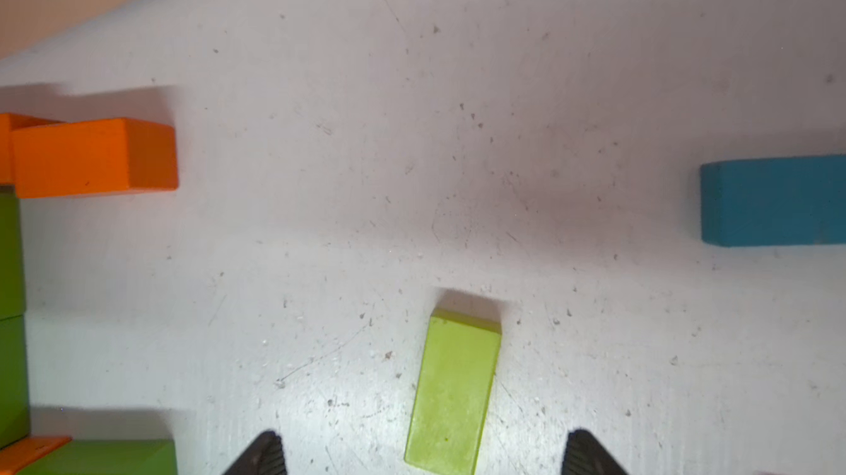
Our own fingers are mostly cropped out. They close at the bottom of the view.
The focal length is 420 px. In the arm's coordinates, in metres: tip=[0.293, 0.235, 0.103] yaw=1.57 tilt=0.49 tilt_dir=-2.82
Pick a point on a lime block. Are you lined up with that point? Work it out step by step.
Lime block: at (453, 399)
Spot straight below the gripper: (466, 346)
Error right in the picture: about -0.005 m
Error up in the picture: about -0.020 m
Picture right, in the arm's axes = (cos(yaw), sin(yaw)) = (cos(1.57), sin(1.57)) = (0.001, 1.000)
Picture up, in the arm's axes = (-sin(yaw), cos(yaw)) = (-1.000, 0.001)
Move = error right * picture right + error up * picture up = -0.005 * (0.001, 1.000) + (-0.020) * (-1.000, 0.001) = (0.020, -0.005) m
Goal = tip + move = (0.293, 0.235) + (0.020, -0.005) = (0.313, 0.230) m
Length of the move = sqrt(0.020^2 + (-0.005)^2) = 0.021 m
Lined up (within 0.02 m)? 0.021 >= 0.02, so no
